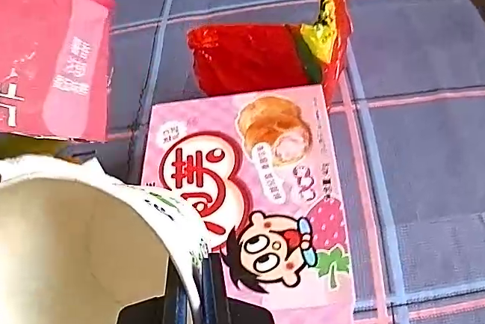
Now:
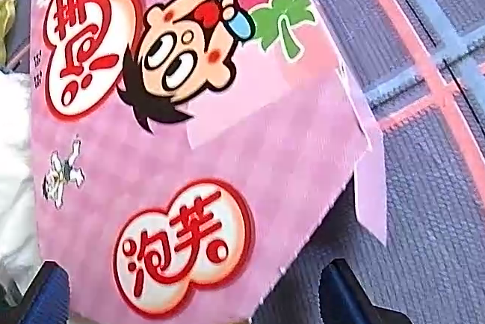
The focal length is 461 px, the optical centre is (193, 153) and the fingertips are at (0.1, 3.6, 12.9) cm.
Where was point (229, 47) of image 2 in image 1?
[300, 265]
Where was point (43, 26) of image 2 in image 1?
[160, 164]
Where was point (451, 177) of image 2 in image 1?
out of view
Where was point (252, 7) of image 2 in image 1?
[319, 249]
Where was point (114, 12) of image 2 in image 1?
[228, 196]
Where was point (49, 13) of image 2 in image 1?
[167, 158]
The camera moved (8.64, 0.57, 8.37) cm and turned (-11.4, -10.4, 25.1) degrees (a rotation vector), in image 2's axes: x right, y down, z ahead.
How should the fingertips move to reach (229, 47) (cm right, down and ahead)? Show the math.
Same point in image 1: (300, 265)
Lens distortion: small
With the camera's turn undone = (300, 265) rotated by (11.4, 10.4, -25.1) degrees = (408, 101)
Disparity in x = 408 - 229 = 179 px
Pixels from centre = 408 - 193 = 215 px
Depth = (focal length × move right - pixels from centre × move ahead) / disparity = (461 × 8.64 - 215 × 8.37) / 179 = (3983.04 - 1799.55) / 179 = 2183.49 / 179 = 12.2 cm
Right of the camera = (x - centre x) × depth / focal length = (229 - 193) × 12.2 / 461 = 1.0 cm
Down from the camera = (y - centre y) × depth / focal length = (47 - 153) × 12.2 / 461 = -2.8 cm
From the fingertips = (right, down, depth) - fingertips = (1.0, -2.8, 12.2) - (0.1, 3.6, 12.9) = (0.9, -6.4, -0.7) cm
Would closing now pinch that exact spot? no
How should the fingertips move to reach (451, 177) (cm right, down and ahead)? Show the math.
Same point in image 1: out of view, so can't triangulate
Depth ≈ 11.7 cm
Right of the camera ≈ 7.4 cm
Down from the camera ≈ 0.7 cm
From the fingertips = (right, down, depth) - fingertips = (7.4, 0.7, 11.7) - (0.1, 3.6, 12.9) = (7.3, -2.9, -1.2) cm
Would closing now pinch that exact spot? no
